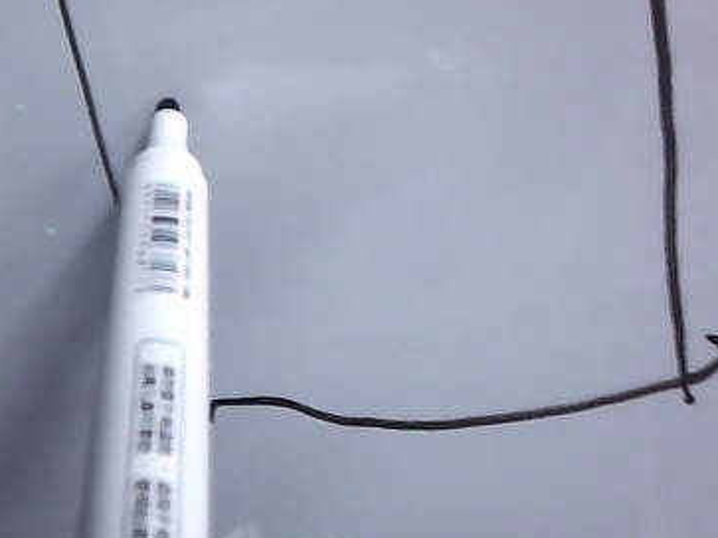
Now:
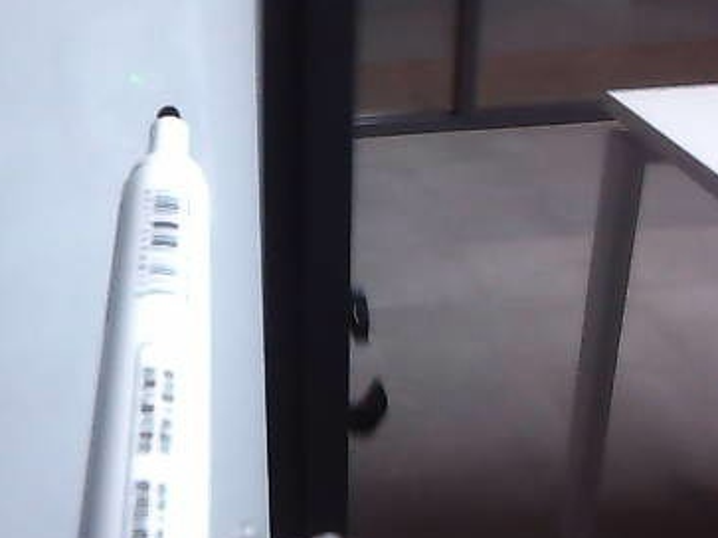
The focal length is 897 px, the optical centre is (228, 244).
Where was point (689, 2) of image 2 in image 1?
out of view
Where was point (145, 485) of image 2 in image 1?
moved
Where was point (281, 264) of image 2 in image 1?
out of view
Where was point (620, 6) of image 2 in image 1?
out of view
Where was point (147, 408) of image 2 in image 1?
moved
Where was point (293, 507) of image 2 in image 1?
out of view
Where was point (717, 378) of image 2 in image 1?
out of view
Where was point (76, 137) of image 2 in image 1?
out of view
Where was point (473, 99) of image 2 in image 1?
out of view
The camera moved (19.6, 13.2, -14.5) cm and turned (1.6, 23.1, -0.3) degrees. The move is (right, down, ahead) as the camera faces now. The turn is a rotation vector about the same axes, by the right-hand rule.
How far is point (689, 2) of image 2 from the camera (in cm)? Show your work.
Match in image 1: out of view, so can't triangulate
Depth ≈ 302.0 cm
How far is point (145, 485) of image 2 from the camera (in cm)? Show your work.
Match in image 1: it moved, so can't triangulate
Depth ≈ 9.8 cm
